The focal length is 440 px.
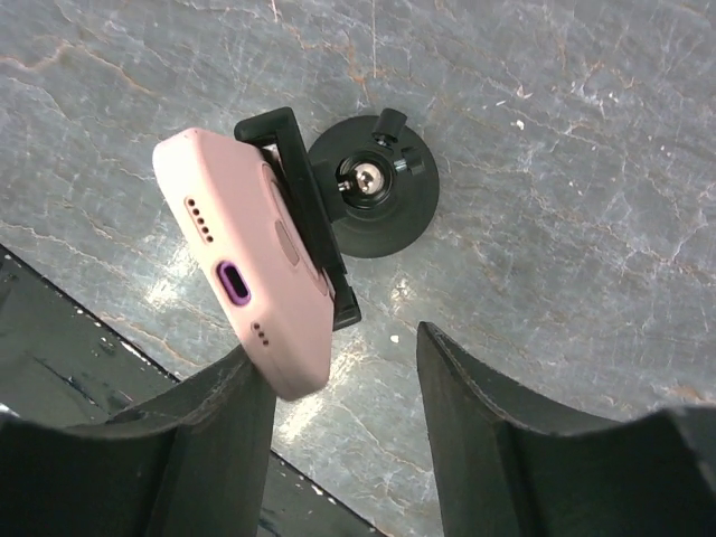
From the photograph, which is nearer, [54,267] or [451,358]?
[451,358]

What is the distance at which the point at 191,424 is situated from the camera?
0.068 m

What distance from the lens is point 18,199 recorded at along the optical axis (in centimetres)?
36.6

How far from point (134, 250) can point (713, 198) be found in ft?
1.584

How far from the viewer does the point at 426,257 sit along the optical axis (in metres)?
0.366

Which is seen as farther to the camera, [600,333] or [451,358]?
[600,333]

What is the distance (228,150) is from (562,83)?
1.059 ft

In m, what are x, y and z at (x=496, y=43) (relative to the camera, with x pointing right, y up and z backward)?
(0.111, 0.178, -0.342)

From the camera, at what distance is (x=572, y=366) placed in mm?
376

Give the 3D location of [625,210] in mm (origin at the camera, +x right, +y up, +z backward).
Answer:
(223, 48, -357)

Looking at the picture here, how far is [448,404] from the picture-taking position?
0.328ft

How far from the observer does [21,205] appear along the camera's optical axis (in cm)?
36.7

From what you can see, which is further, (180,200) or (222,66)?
(222,66)

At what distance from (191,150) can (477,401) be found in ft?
0.264

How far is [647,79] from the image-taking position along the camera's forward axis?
1.126 ft

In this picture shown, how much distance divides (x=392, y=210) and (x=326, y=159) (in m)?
0.066

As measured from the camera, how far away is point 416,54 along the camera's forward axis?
1.129 feet
